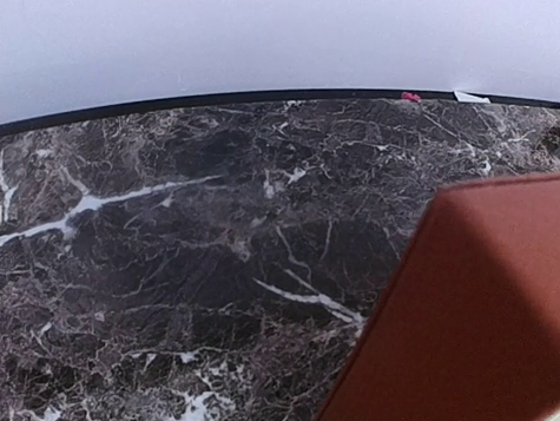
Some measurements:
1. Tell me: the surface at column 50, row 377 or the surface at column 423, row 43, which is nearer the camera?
the surface at column 50, row 377
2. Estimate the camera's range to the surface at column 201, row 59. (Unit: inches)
13.4 inches
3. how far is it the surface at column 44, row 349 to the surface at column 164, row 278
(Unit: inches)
3.6 inches
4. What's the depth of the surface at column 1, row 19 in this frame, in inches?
9.2 inches
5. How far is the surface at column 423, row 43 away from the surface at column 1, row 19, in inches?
15.8 inches
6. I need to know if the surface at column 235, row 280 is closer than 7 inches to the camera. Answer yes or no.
no
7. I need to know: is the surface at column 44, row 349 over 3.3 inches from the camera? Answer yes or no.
yes
